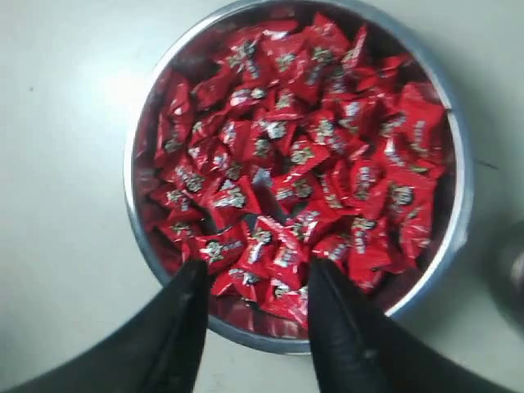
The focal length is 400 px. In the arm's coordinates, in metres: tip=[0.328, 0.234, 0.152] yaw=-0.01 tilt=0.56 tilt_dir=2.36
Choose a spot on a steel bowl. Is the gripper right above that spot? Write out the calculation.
Steel bowl: pixel (255, 329)
Going straight down, the gripper lands at: (350, 237)
Offset right in the picture ≈ -0.058 m
Offset up in the picture ≈ -0.062 m
Picture right, in the arm's axes = (cos(yaw), sin(yaw)) = (cos(-0.01), sin(-0.01)) = (1.000, -0.010)
Picture up, in the arm's axes = (-sin(yaw), cos(yaw)) = (0.010, 1.000)
Move = offset right × picture right + offset up × picture up = -0.058 × (1.000, -0.010) + (-0.062) × (0.010, 1.000) = (-0.059, -0.061) m
New position = tip + move = (0.328, 0.234) + (-0.059, -0.061) = (0.269, 0.173) m
Length of the move = √((-0.059)² + (-0.061)²) = 0.085 m
Lined up (within 0.02 m)? 0.085 ≥ 0.02, so no
